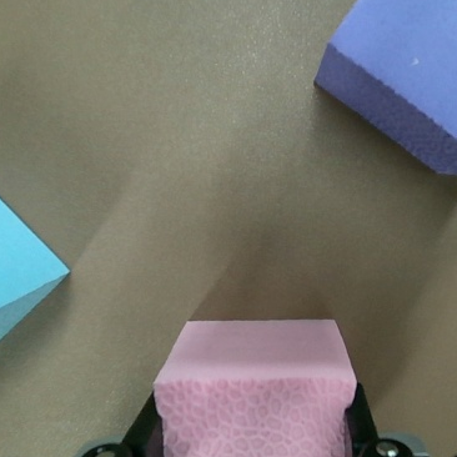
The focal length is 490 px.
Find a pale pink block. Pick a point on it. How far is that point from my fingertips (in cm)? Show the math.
Where the fingertips would meet: pixel (258, 406), depth ~ 16.4 cm
Pale pink block: pixel (252, 396), depth ~ 13.4 cm
Forward = object depth - fingertip depth = 13.4 - 16.4 = -3.0 cm
Right of the fingertips ~ 0.0 cm
Down from the fingertips ~ -1.3 cm
Straight-line distance = sqrt(forward**2 + right**2 + down**2) = sqrt((-3.0)**2 + 0.0**2 + (-1.3)**2) = 3.3 cm
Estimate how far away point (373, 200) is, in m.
0.188
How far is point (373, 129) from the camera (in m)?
0.185
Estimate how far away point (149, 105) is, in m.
0.182
